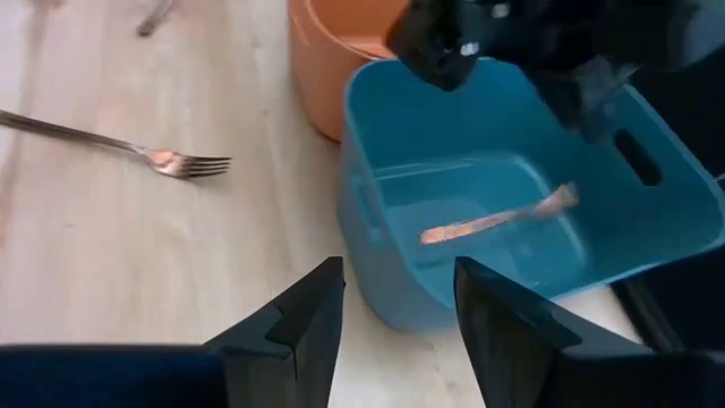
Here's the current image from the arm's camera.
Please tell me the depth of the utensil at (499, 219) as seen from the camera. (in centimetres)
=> 35.8 cm
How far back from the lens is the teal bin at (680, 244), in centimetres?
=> 27.8 cm
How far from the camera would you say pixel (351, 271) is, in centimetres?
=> 29.6 cm
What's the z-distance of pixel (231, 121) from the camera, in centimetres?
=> 33.8 cm
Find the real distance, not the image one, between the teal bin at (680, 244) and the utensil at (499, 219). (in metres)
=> 0.137 m
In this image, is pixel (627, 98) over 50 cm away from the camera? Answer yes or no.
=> no
